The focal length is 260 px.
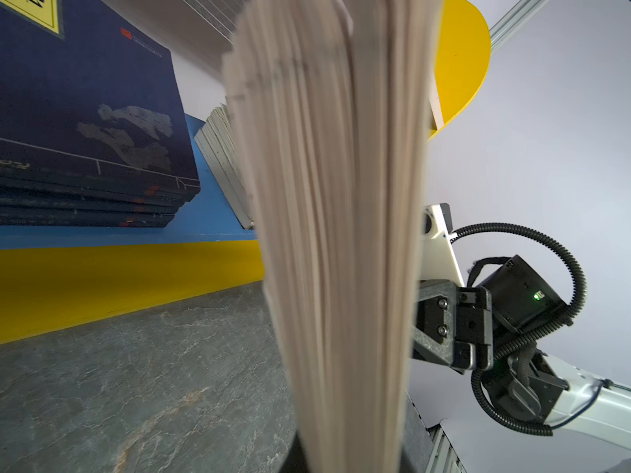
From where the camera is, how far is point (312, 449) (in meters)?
0.059

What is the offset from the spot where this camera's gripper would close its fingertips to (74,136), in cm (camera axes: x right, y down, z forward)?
(-14.9, -10.5, 7.6)

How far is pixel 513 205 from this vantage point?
2.118 feet

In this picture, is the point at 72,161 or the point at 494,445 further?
the point at 494,445

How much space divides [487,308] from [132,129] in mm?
301

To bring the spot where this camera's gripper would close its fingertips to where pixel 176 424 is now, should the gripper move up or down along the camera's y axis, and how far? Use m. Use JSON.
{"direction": "down", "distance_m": 0.137}

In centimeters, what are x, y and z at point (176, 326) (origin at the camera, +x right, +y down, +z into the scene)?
(-17.6, 10.9, 36.2)

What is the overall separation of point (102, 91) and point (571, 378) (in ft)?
1.634

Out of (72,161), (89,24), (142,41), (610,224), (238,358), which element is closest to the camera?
(72,161)

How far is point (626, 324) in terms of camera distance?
0.526 metres

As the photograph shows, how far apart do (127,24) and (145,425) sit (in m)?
0.338

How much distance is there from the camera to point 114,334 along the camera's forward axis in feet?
1.019

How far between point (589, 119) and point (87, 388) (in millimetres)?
1011

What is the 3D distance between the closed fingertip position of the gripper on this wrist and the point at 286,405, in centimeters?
36.5

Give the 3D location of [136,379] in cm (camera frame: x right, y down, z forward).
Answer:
(-18.5, 14.0, 30.0)

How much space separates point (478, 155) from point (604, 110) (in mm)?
277

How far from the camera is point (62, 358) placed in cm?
27.2

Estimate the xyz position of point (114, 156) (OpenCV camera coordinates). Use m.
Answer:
(-0.129, -0.049, 0.185)

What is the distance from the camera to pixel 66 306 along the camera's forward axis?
0.952 feet

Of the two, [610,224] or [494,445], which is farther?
[494,445]

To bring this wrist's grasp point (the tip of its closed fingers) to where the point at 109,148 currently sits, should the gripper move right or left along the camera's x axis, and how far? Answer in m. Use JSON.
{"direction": "left", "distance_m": 0.140}

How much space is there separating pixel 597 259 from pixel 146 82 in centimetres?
87.3

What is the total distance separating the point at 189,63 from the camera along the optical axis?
0.479 meters

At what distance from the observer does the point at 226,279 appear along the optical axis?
45.4 cm

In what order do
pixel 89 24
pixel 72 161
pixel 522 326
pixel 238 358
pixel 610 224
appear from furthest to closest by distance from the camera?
1. pixel 610 224
2. pixel 238 358
3. pixel 522 326
4. pixel 89 24
5. pixel 72 161

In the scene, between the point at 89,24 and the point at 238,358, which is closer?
the point at 89,24

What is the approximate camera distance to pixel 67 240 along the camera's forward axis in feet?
0.646
